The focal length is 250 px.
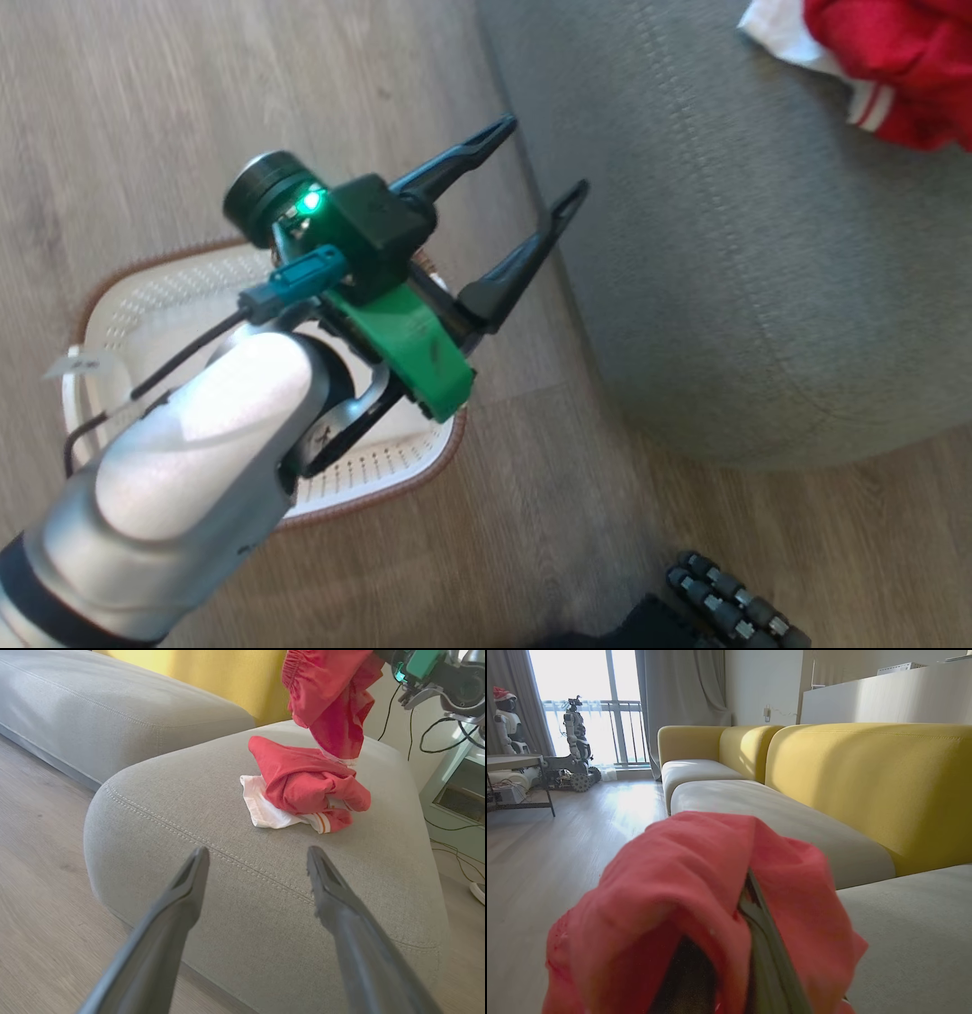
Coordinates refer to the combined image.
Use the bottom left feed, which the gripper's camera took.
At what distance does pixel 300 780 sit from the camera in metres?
0.291

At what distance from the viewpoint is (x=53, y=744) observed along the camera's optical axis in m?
0.769

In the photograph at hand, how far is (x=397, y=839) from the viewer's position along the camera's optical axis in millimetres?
350

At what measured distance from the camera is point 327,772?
0.991ft

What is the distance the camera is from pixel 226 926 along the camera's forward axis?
309 millimetres

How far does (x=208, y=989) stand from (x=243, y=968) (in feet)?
0.669

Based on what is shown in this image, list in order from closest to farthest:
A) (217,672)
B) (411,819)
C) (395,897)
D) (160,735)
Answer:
(395,897) → (411,819) → (160,735) → (217,672)

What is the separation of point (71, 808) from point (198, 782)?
0.629m

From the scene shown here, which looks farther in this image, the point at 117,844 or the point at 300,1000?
the point at 117,844

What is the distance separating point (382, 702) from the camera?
119.9cm

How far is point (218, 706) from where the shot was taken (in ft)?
2.680

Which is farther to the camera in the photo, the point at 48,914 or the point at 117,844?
the point at 48,914

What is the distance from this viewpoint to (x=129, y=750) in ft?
2.120

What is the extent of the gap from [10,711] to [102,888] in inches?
32.44

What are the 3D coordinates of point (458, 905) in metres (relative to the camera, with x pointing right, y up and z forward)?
(0.782, -0.270, 0.824)

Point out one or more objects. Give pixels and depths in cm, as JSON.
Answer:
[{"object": "large grey-green fabric-upholstered seat cushion", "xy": [185, 816], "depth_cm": 32.9}]

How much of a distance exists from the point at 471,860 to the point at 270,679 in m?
1.269

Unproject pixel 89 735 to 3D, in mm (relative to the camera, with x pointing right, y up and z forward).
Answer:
(-406, 257, 676)
